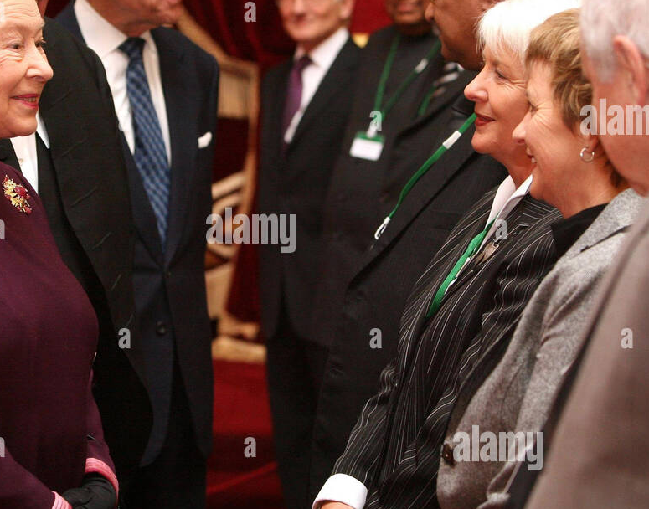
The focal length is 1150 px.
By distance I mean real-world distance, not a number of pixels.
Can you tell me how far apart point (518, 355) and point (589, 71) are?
0.42 metres

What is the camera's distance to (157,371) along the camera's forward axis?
113 inches

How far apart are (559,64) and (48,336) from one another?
89 centimetres

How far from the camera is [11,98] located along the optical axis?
6.13 feet

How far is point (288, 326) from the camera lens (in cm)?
425

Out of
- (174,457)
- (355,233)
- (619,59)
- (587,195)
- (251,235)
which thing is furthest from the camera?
(251,235)

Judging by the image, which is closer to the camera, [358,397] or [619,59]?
[619,59]

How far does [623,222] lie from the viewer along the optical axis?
5.05 ft

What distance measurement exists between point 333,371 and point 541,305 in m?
1.36

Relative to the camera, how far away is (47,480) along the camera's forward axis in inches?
72.5

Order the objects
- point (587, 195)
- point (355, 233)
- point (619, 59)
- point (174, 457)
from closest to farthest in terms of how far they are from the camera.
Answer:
point (619, 59) < point (587, 195) < point (174, 457) < point (355, 233)

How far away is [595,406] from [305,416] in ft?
10.7

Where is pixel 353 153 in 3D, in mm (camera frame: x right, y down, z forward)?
(101, -351, 4031)

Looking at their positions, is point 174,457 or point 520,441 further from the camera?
point 174,457

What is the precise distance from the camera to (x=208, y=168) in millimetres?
3084

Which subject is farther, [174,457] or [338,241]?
[338,241]

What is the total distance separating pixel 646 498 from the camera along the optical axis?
1002 mm

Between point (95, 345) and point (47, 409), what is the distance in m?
0.16

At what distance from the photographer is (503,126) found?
2.01 meters

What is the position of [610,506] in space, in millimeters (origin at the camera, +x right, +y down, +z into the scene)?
(247, 218, 1016)

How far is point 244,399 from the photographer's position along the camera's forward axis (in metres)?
5.89

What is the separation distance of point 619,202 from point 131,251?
4.17 feet

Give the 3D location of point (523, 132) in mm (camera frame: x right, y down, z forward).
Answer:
(303, -186, 1786)
